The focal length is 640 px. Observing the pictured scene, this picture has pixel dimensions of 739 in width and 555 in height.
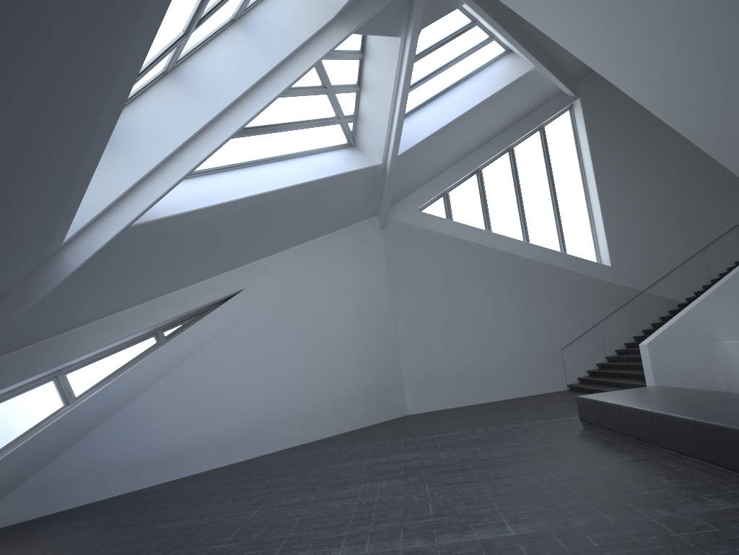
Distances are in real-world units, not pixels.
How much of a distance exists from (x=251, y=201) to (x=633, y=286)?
13689 mm

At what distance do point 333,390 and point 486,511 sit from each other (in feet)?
32.3

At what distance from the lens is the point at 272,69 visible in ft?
37.0

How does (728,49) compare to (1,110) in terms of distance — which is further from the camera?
(728,49)

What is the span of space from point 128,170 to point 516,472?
23.9ft

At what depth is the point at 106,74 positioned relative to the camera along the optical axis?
4.16 m

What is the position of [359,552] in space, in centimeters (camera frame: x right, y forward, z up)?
(-9, 563, -242)

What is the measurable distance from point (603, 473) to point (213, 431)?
310 inches

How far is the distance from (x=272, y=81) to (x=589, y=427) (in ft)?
26.9

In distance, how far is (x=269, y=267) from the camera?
15.2 m

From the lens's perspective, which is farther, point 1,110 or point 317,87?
point 317,87

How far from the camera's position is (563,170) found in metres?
21.9

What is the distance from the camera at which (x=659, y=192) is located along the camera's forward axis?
21918 mm

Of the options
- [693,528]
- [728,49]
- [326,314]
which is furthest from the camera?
[326,314]

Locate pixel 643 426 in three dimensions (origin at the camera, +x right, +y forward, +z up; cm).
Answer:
(357, 835, -193)

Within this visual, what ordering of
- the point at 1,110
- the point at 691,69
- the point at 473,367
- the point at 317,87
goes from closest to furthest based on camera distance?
the point at 1,110 < the point at 691,69 < the point at 317,87 < the point at 473,367

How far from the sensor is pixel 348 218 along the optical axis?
17774mm

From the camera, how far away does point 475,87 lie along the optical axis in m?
19.2

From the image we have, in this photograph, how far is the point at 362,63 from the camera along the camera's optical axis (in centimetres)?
1584

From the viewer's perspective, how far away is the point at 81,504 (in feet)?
33.6

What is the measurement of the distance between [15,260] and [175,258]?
190 inches

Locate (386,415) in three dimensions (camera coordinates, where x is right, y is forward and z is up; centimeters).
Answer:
(47, 1779, -382)

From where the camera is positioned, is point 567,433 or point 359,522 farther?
point 567,433
